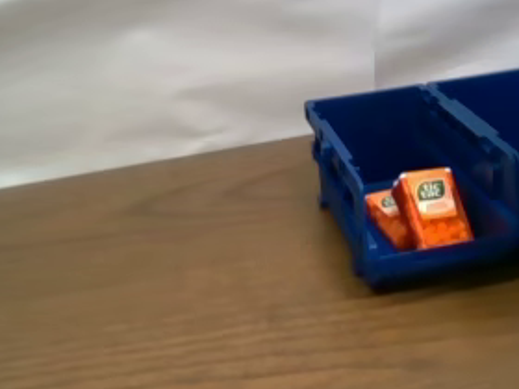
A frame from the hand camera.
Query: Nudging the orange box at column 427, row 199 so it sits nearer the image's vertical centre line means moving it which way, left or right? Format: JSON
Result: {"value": "left"}
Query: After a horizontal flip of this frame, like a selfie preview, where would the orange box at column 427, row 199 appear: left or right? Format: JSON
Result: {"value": "left"}
